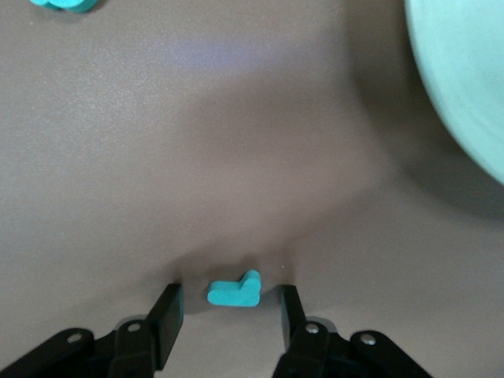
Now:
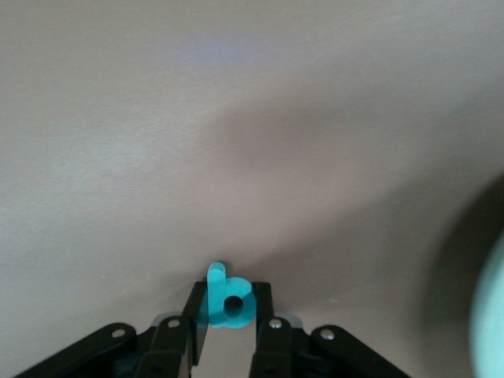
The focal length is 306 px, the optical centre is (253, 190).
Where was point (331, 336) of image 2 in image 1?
on the gripper
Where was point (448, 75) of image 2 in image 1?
out of view
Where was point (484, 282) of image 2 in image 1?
out of view
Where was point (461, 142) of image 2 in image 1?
out of view
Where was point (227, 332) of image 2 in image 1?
[87, 35]
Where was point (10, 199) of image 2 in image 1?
out of view
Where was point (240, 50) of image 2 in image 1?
out of view
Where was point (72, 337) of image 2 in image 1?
out of view
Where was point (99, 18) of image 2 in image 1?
out of view
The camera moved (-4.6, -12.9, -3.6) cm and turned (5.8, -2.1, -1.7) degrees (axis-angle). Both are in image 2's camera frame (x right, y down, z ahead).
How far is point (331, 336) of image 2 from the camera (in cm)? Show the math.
Same point in image 1: it moves with the camera, so can't triangulate
Depth by eye ~ 10.7 cm
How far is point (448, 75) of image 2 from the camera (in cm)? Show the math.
Same point in image 1: out of view, so can't triangulate
Depth by eye ~ 13.6 cm
